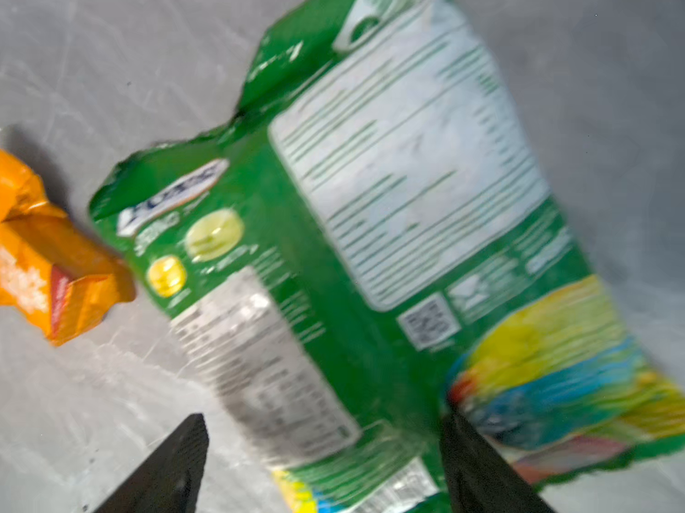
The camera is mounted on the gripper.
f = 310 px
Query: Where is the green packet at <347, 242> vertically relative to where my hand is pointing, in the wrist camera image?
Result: Up by 0.054 meters.
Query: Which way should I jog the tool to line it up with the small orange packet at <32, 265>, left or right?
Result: Left.
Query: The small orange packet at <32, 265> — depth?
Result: Approx. 0.119 meters.
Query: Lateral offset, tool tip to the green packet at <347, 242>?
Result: Right by 0.006 meters.
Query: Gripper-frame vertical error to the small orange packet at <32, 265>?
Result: Up by 0.032 meters.
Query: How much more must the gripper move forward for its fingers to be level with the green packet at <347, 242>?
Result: Approx. 0.013 meters.
